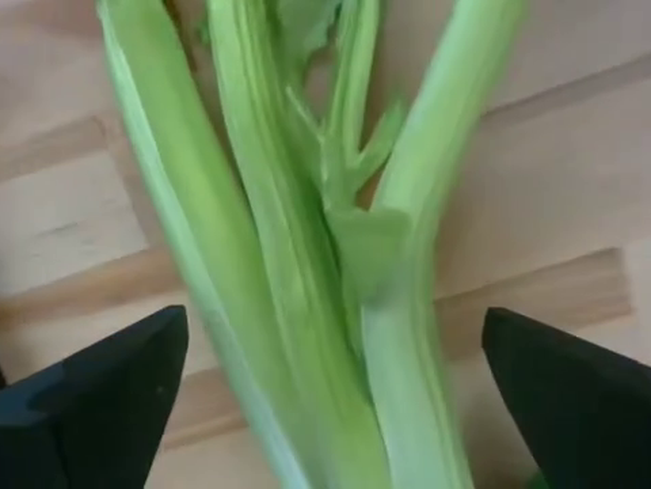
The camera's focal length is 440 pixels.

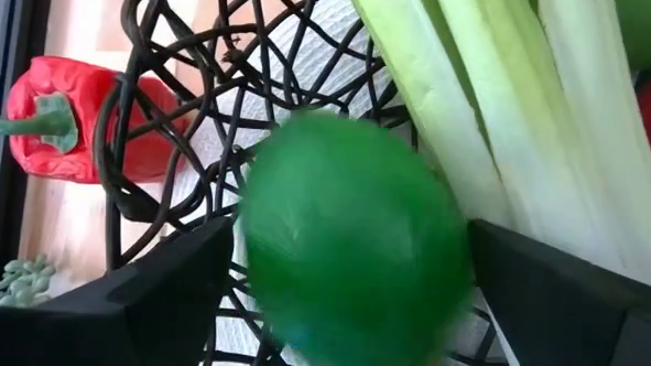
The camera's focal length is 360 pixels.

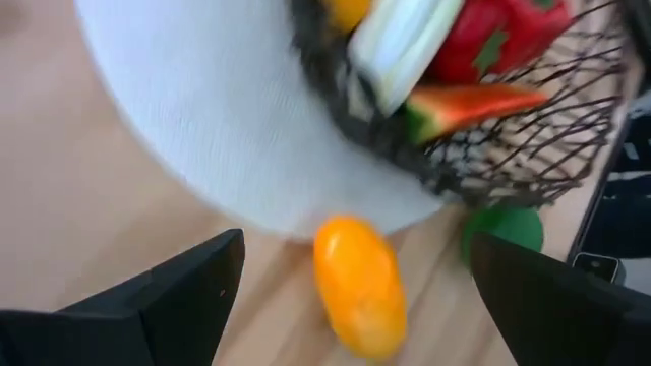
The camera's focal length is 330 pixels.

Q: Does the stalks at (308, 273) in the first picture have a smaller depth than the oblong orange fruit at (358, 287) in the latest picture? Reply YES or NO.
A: YES.
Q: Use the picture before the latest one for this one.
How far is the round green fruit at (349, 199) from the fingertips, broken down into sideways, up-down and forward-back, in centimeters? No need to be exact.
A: Left by 0 centimetres, up by 2 centimetres and back by 2 centimetres.
